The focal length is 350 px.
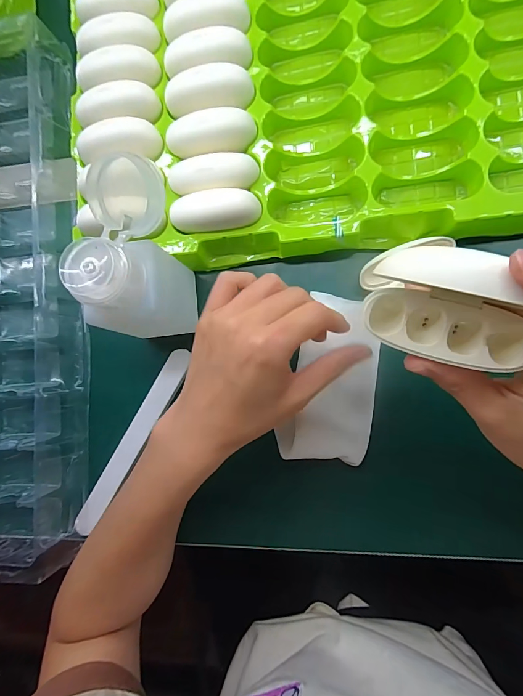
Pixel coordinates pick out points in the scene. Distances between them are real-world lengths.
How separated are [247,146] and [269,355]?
7.16 inches

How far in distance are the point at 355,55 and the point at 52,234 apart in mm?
285

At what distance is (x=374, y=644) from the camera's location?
0.845 ft

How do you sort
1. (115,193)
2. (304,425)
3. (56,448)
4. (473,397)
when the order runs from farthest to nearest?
(56,448)
(304,425)
(115,193)
(473,397)

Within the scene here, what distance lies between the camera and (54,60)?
0.980 feet

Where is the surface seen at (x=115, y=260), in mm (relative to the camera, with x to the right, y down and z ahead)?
(-81, -49, 192)

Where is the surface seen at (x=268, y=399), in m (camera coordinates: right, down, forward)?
(0.004, 0.028, 0.186)

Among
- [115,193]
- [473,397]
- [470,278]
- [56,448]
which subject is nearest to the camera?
[470,278]

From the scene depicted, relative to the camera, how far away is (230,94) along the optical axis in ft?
0.868

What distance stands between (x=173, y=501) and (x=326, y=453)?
0.109 metres

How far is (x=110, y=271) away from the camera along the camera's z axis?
0.628ft

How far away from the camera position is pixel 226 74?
0.257m

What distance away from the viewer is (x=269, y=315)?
7.42 inches

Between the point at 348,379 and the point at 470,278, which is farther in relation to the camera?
the point at 348,379

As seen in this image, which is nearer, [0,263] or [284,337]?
[284,337]

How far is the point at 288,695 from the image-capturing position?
212 mm

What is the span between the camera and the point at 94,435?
0.296 meters

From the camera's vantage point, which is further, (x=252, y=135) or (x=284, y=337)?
(x=252, y=135)

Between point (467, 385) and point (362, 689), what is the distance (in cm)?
21.1

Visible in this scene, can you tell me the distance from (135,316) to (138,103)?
0.172 meters

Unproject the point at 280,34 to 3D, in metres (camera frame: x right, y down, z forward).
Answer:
(0.016, -0.264, 0.292)

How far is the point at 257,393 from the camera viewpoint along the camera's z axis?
0.602ft

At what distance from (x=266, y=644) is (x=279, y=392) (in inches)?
10.82
